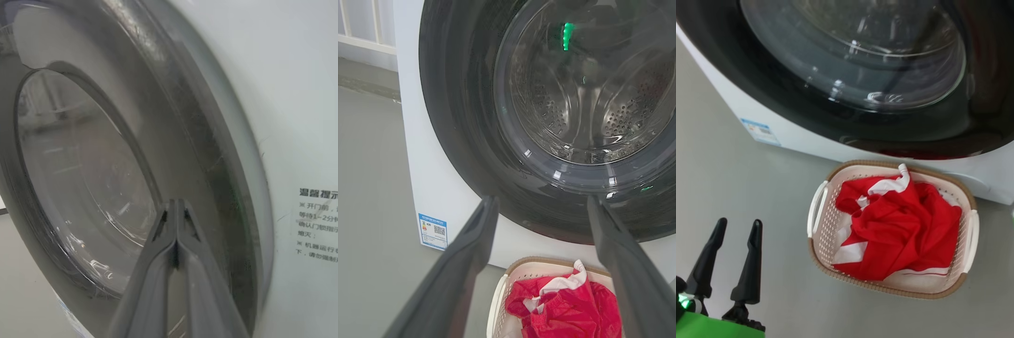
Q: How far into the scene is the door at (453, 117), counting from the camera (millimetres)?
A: 349 mm.
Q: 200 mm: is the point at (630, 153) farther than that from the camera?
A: Yes.
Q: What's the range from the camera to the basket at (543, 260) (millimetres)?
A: 480 mm.
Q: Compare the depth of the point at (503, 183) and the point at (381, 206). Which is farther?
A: The point at (381, 206).
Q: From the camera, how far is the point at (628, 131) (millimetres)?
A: 354 mm.
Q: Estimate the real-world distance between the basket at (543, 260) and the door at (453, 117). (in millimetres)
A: 334 mm.
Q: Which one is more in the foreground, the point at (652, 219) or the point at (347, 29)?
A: The point at (652, 219).
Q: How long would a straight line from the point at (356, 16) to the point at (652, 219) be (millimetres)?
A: 1402 mm.
